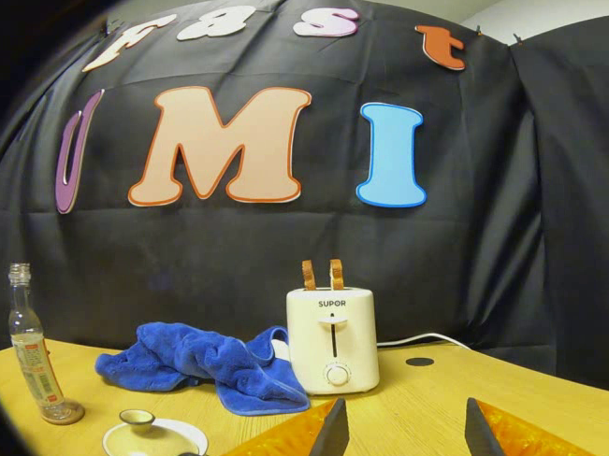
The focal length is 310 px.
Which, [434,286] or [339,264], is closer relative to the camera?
[339,264]

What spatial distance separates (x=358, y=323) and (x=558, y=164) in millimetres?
703

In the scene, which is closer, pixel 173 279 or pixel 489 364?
pixel 489 364

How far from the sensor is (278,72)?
74.6 centimetres

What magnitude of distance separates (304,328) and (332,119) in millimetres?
566

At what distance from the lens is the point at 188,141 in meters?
0.674

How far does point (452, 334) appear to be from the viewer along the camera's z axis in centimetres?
62.4

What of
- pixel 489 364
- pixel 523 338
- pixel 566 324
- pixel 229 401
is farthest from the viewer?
pixel 523 338

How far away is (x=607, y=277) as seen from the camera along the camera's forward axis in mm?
396

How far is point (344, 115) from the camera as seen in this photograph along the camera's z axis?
0.727 metres

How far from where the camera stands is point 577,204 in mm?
505

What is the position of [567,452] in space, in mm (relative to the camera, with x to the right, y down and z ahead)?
(83, 89, 46)

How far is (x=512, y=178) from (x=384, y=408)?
0.706 metres

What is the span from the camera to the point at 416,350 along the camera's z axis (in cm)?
59.4

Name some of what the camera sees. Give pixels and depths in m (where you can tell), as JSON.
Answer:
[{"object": "toaster", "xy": [332, 339], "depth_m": 0.390}, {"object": "teacup", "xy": [150, 441]}, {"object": "blue cloth", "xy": [205, 363], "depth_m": 0.394}, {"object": "water bottle", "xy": [32, 348]}, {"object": "small round coaster", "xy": [64, 414]}]

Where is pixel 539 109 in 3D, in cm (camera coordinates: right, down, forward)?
(65.5, -46.2, 66.4)

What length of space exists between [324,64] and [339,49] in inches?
3.91

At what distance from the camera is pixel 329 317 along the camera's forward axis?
1.300 feet
